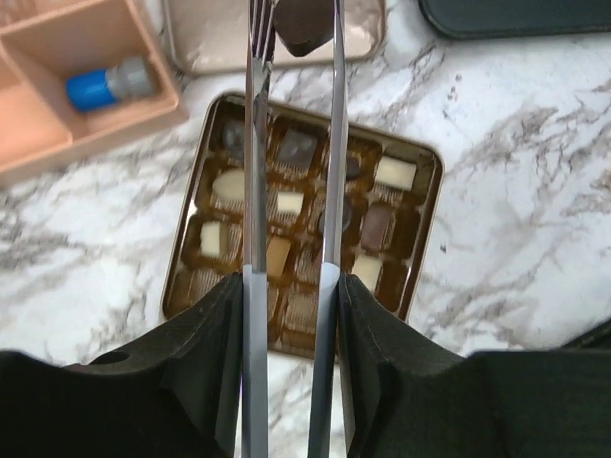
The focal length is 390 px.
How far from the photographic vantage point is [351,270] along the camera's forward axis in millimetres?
326

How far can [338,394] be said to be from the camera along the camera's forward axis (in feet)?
1.168

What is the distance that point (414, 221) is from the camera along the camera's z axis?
0.309 metres

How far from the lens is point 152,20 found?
12.98 inches

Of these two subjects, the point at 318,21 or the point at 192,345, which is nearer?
the point at 192,345

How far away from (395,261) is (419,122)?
132mm

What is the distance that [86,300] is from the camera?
33.4cm

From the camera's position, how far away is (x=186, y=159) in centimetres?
33.8

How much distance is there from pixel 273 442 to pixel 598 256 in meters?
0.357

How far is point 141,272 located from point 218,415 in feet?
0.893

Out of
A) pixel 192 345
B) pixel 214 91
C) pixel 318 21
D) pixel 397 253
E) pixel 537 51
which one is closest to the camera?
pixel 192 345

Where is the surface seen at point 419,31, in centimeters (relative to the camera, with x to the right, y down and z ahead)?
(10.3, -17.9, 35.3)

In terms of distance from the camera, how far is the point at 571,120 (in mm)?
368

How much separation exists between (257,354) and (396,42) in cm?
32.3

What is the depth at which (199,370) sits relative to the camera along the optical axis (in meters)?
0.078

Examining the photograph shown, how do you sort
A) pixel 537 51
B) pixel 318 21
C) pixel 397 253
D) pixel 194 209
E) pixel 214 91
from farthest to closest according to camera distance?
pixel 537 51, pixel 214 91, pixel 397 253, pixel 194 209, pixel 318 21

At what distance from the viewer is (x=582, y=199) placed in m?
0.371

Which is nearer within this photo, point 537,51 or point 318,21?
point 318,21

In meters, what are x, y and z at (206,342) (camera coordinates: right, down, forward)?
(-0.021, 0.024, 0.084)

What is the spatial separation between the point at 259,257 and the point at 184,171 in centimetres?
23.1

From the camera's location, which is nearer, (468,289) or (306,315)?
(306,315)

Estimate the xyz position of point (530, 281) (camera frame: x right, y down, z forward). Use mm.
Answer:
(215, 50, 369)

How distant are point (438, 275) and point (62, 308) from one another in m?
0.332
